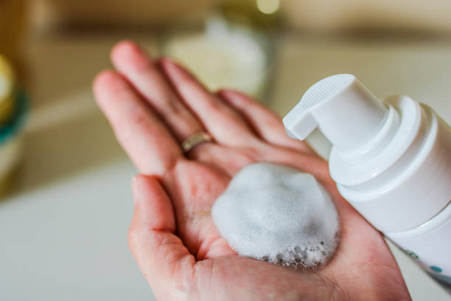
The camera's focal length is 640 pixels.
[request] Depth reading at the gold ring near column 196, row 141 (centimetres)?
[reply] 31.0
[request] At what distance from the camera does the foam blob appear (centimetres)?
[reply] 26.3
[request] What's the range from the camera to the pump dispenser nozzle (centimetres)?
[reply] 22.8
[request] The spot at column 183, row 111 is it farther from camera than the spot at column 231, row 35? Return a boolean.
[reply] false
